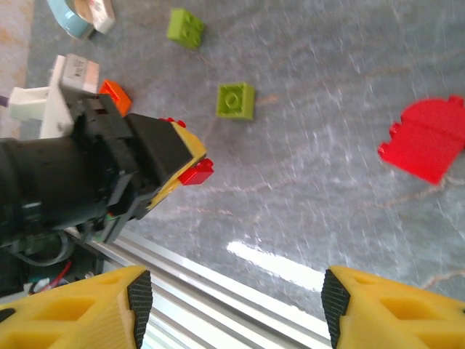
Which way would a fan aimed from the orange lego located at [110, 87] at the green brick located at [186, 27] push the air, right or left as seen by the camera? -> right
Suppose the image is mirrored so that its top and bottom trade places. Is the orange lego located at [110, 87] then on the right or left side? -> left
